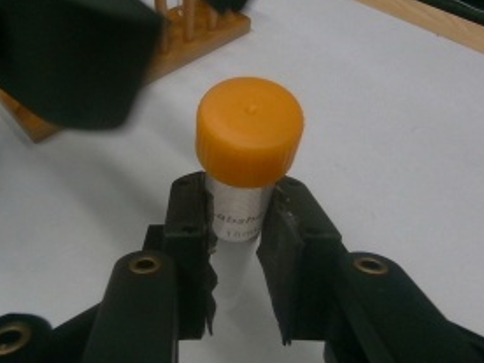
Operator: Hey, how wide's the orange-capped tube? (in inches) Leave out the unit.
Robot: 0.6
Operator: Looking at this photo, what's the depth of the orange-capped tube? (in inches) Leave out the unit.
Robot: 2.2
